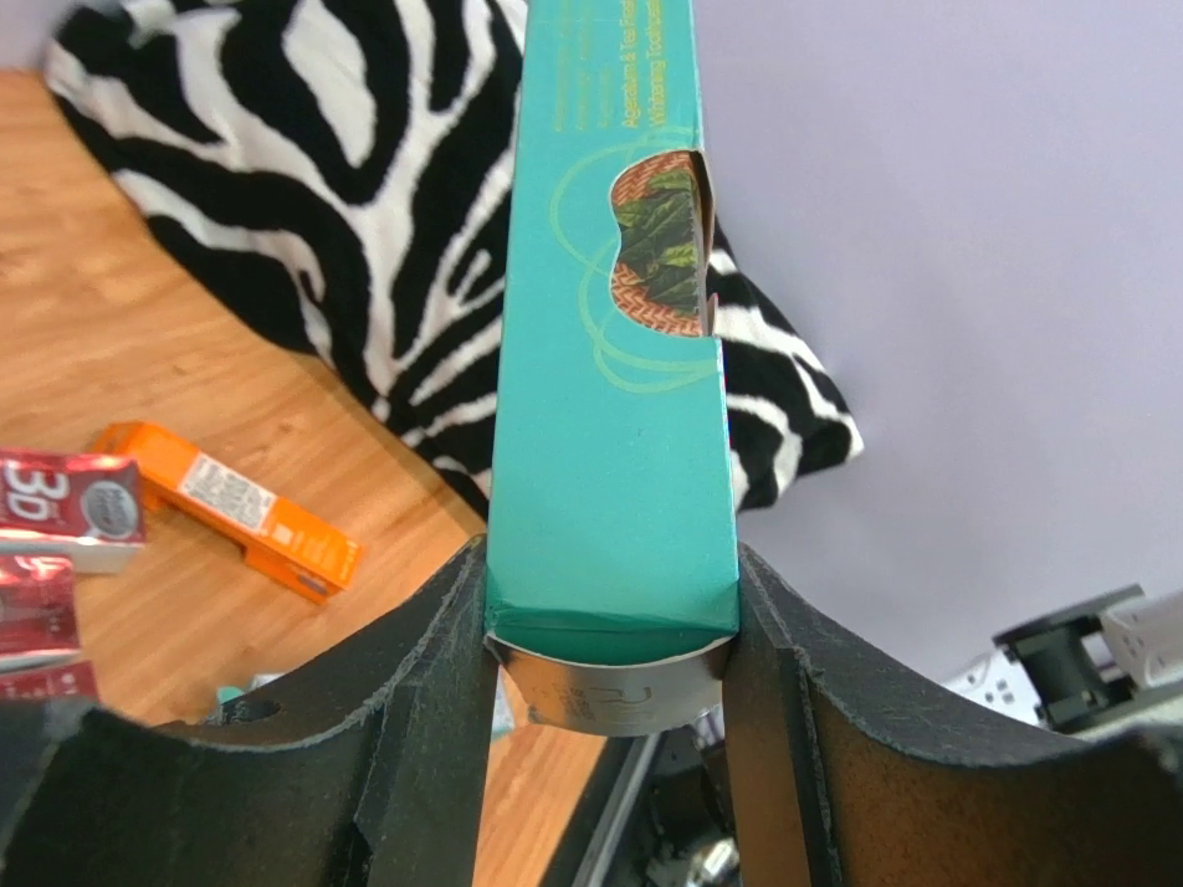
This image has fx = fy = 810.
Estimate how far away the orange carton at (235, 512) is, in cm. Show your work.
Physical size ≈ 17.6 cm
Endpoints: (99, 435), (351, 578)
Size in pixels = √((351 - 99)² + (578 - 435)²) = 290 px
Distance = focal length × physical size / size in pixels = 810 × 17.6 / 290 = 49.2 cm
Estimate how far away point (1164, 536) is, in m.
0.77
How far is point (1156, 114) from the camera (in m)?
0.63
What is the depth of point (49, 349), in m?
0.51
